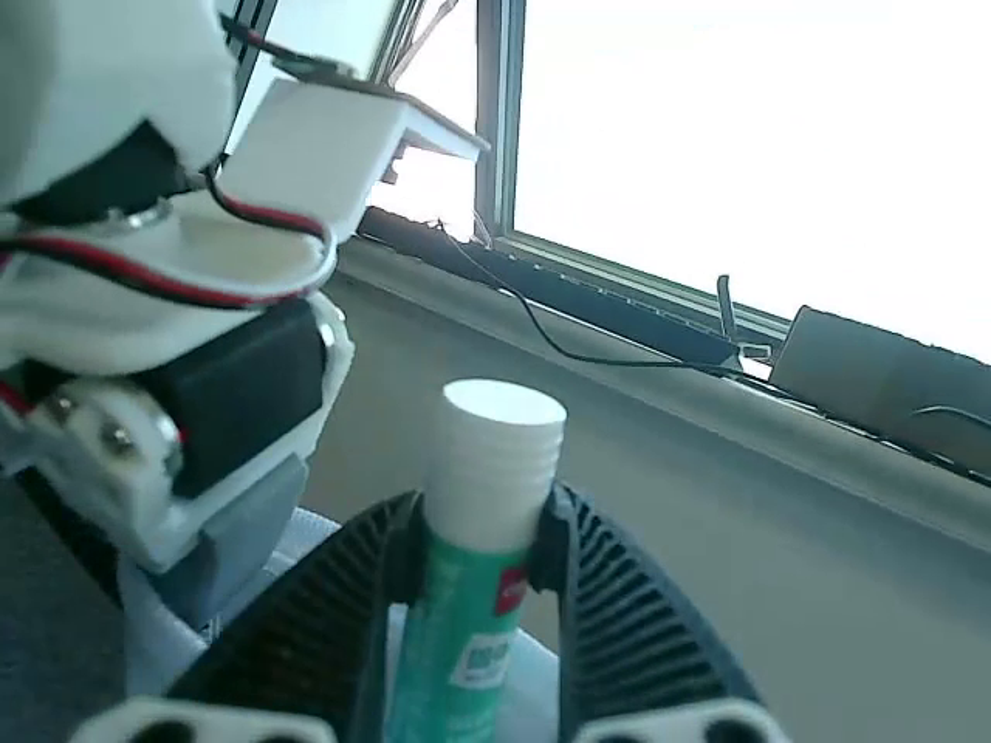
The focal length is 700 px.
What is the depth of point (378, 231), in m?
0.521
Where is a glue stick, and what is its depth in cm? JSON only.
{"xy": [500, 429], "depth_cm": 10.7}
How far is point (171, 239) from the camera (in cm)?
11.7
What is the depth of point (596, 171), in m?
0.914
